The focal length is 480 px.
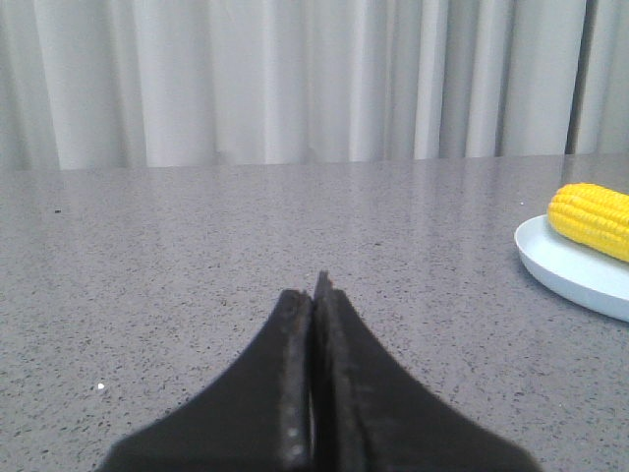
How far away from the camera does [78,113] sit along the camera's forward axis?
27.70 inches

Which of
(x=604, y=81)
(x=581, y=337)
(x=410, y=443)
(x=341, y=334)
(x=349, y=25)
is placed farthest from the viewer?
(x=604, y=81)

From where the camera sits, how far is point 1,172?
718 mm

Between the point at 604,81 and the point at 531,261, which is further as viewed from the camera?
the point at 604,81

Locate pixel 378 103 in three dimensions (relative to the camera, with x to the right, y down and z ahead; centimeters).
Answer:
(9.7, -16.9, 73.7)

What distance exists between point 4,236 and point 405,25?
1.893 feet

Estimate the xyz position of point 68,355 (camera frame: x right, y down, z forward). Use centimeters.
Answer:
(-14.3, 8.2, 28.1)

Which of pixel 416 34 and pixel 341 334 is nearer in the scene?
pixel 341 334

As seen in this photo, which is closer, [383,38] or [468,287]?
[468,287]

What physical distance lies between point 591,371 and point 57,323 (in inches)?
12.59

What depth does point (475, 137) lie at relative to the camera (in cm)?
76.6

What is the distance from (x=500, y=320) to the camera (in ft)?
1.01

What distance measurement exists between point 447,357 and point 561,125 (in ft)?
2.03

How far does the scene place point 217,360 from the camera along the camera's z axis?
27.4cm

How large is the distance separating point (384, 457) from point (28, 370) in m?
0.28

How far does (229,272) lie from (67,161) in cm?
46.3

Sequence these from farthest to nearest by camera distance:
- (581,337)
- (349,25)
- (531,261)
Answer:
(349,25) → (531,261) → (581,337)

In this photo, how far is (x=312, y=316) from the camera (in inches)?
4.44

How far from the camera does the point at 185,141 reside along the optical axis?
28.75 inches

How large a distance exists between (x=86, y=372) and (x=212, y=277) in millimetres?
123

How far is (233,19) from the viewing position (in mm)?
692

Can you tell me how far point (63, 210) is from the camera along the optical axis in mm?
540

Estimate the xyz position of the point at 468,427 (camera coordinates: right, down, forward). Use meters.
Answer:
(0.020, 0.028, 0.065)
